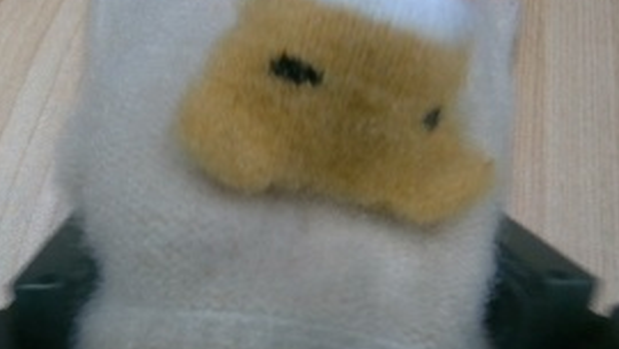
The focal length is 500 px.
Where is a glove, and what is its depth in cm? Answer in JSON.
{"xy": [278, 311], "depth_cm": 7.3}
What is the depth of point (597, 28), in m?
0.13
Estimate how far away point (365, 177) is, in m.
0.08
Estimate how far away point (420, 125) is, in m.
0.08
